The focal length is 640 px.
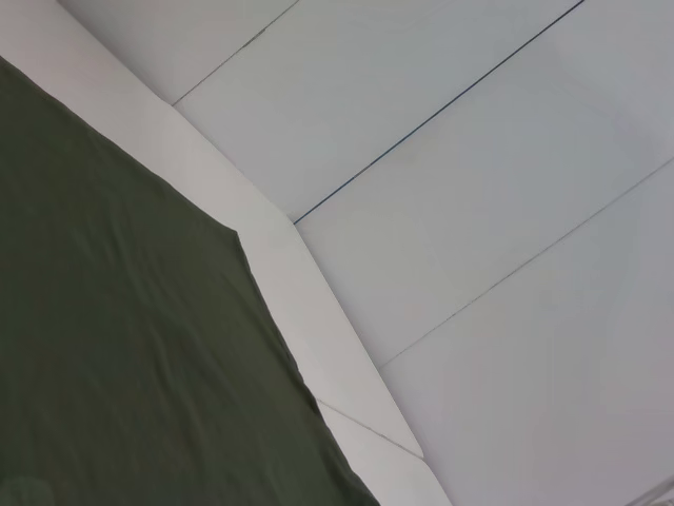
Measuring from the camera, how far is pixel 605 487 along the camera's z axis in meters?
0.890

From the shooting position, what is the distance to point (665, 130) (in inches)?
43.18

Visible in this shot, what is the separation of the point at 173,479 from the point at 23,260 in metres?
0.159

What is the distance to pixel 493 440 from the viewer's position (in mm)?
993

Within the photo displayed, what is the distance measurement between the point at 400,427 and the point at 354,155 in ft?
1.851

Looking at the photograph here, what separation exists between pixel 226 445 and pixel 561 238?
2.636 ft

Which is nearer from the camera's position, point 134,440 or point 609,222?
point 134,440

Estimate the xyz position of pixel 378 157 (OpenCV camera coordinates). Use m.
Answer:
(0.101, -0.207, 1.331)

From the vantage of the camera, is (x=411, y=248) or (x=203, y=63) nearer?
(x=203, y=63)

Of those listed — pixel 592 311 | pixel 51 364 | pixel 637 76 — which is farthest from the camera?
pixel 637 76

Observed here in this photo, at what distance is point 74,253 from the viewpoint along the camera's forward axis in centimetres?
45.1

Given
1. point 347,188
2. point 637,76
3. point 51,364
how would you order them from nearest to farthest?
point 51,364
point 637,76
point 347,188

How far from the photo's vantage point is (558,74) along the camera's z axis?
1.227m

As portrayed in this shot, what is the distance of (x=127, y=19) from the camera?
0.929m

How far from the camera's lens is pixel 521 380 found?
1.015 metres

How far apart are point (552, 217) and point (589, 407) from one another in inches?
13.15

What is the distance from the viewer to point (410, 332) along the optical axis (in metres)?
1.144

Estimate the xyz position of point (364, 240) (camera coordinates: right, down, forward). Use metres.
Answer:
(0.070, -0.033, 1.278)

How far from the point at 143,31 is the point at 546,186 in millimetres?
717

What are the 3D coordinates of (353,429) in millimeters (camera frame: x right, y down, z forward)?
(28, 209, 778)

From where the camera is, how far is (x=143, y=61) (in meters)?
0.982

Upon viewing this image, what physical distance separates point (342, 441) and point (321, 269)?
0.615 metres

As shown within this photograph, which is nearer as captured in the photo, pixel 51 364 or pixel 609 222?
pixel 51 364
